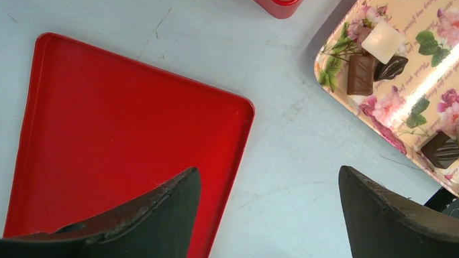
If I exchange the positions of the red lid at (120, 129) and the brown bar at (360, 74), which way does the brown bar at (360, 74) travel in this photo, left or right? left
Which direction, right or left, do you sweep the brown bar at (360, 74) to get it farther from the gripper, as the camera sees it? right
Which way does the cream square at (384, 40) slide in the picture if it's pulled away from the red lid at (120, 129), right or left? right
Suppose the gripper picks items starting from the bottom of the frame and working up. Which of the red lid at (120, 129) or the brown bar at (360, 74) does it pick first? the red lid
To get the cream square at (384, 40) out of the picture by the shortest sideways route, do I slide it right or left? right
